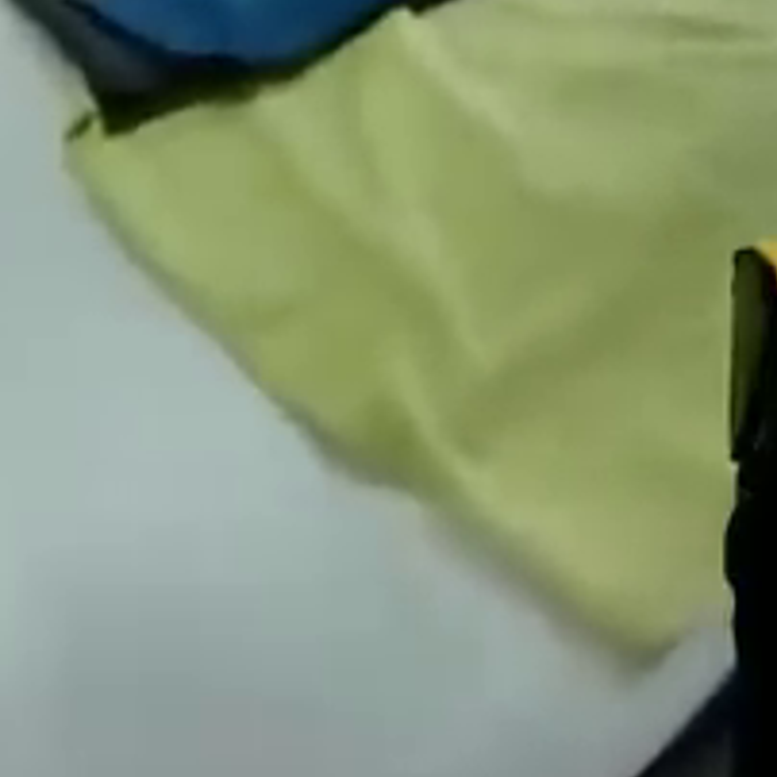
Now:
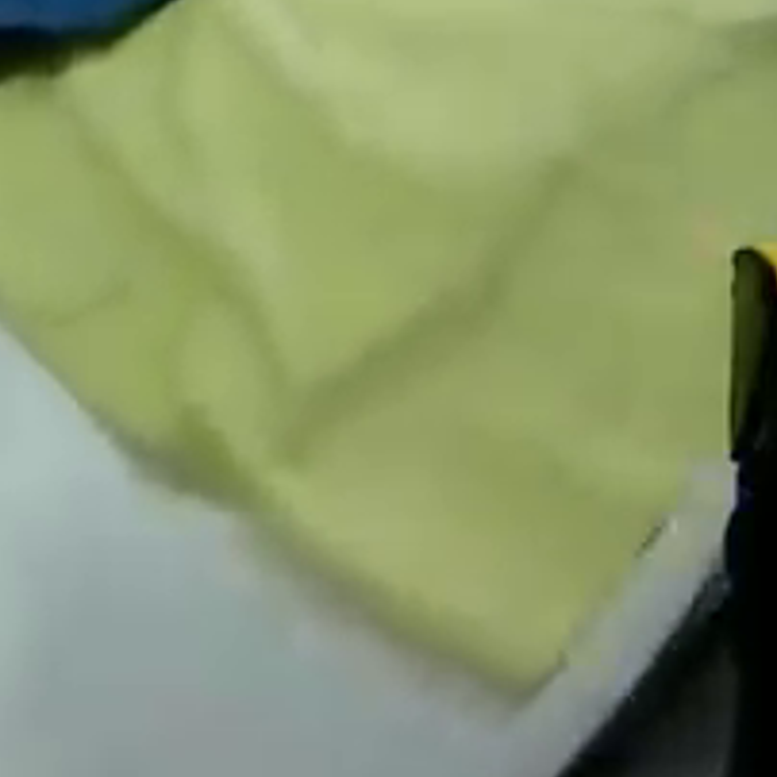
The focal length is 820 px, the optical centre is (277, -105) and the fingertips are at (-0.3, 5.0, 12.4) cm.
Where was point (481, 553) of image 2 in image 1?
[626, 536]
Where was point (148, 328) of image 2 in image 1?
[336, 335]
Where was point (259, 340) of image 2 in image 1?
[437, 346]
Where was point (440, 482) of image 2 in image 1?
[592, 473]
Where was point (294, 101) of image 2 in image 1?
[466, 138]
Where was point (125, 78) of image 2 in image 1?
[308, 109]
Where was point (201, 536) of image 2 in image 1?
[389, 519]
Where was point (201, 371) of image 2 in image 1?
[387, 373]
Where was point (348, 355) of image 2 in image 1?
[512, 361]
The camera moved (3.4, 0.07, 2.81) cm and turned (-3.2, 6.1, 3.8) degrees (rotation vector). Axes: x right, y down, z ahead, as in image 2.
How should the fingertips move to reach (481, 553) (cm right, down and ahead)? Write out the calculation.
Match in image 1: (626, 536)
Lens distortion: too large to triangulate
Depth ≈ 13.1 cm
Right of the camera ≈ 4.4 cm
Down from the camera ≈ 14.3 cm
Offset = (right, down, depth) - fingertips = (4.4, 14.3, 13.1) - (-0.3, 5.0, 12.4) = (4.7, 9.3, 0.7) cm
Between the fingers? no
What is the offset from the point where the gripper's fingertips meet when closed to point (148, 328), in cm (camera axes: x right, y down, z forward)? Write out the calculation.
Match in image 1: (336, 335)
Lens distortion: too large to triangulate
Depth ≈ 18.0 cm
Right of the camera ≈ -3.2 cm
Down from the camera ≈ 10.7 cm
Offset = (right, down, depth) - fingertips = (-3.2, 10.7, 18.0) - (-0.3, 5.0, 12.4) = (-2.9, 5.7, 5.6) cm
Between the fingers? no
